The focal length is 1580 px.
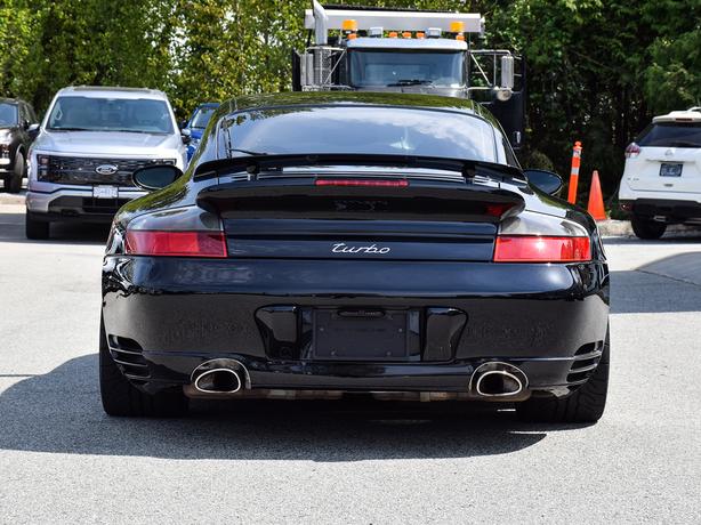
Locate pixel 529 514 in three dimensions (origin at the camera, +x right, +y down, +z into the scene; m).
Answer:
(0.59, 0.83, 5.22)

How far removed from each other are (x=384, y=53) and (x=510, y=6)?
17.5 meters

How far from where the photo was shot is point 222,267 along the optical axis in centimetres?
600

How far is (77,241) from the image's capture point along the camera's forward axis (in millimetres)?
18125

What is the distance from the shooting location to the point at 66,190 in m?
17.7

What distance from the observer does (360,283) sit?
5.94 meters

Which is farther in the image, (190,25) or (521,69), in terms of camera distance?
(190,25)

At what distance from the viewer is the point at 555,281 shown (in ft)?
20.1

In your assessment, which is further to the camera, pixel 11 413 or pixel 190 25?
pixel 190 25

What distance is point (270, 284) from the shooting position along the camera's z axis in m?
5.95

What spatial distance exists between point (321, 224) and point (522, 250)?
78 centimetres

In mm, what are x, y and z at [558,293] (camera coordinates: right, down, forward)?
(806, 121, 6113)

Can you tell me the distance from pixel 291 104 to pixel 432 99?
783mm

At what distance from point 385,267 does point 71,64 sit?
45.2 meters

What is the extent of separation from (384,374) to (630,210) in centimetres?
1438

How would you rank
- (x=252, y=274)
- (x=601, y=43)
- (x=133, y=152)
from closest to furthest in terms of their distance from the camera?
(x=252, y=274)
(x=133, y=152)
(x=601, y=43)

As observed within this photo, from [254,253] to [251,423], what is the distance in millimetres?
1124

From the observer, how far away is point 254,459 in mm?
6062

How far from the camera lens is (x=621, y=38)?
3425cm

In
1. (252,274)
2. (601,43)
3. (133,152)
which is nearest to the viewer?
(252,274)

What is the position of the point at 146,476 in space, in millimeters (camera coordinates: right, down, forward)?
(-737, 774, 5719)

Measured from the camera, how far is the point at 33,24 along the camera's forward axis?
48.6 meters

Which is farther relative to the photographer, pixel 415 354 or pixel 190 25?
pixel 190 25
